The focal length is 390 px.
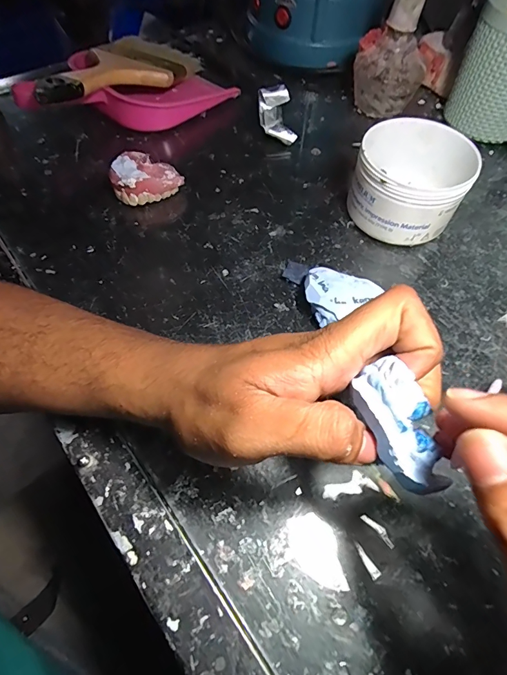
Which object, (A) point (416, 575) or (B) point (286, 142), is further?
(B) point (286, 142)

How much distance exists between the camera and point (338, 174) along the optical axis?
38.6cm

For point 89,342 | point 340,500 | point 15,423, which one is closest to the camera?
point 89,342

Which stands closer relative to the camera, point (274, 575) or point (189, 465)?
point (274, 575)

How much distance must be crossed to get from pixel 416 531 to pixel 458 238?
9.79 inches

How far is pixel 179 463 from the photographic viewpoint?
0.236m

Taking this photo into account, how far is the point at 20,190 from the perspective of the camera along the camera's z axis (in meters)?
0.356

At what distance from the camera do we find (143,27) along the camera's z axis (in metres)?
0.706

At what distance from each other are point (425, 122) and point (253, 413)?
30.7cm

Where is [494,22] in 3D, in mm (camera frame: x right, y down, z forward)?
(211, -277, 343)

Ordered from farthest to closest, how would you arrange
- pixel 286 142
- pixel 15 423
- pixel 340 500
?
1. pixel 15 423
2. pixel 286 142
3. pixel 340 500

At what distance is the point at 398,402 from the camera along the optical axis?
0.494 feet

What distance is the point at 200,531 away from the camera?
21.9 centimetres

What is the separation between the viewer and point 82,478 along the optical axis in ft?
0.762

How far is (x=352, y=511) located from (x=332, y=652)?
6.7 centimetres

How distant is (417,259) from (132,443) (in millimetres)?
264

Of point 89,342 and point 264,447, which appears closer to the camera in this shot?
point 264,447

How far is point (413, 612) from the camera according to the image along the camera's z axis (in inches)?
7.95

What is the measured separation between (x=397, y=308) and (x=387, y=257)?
0.189 m

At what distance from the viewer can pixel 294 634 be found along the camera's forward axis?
0.645 ft

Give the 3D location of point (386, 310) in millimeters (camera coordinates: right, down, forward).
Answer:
(53, -11, 157)

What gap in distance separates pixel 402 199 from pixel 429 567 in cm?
24.7

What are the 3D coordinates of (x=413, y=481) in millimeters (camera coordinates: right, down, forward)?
(62, 56, 152)
